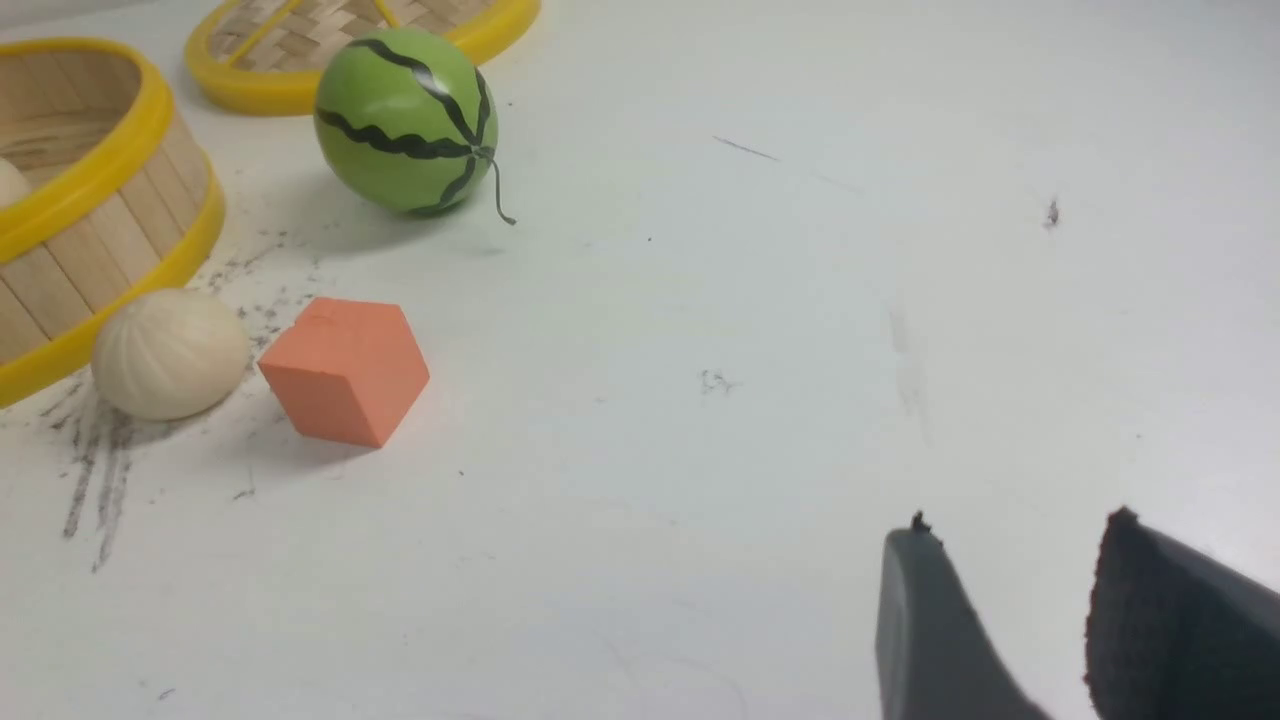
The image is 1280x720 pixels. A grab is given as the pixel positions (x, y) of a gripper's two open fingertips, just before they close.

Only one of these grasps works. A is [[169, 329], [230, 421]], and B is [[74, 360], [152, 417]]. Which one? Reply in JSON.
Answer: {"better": "A", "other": "slips"}

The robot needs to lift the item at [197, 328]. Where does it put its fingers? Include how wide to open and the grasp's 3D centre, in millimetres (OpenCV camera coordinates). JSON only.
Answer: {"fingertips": [[75, 440], [285, 315]], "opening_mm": 84, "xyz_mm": [-178, -1, 342]}

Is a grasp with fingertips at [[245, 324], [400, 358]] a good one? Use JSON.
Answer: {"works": false, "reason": "finger_hits_object"}

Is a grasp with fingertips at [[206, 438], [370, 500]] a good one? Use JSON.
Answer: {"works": false, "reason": "misses"}

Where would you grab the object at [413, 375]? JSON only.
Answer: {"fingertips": [[241, 443], [466, 337]]}

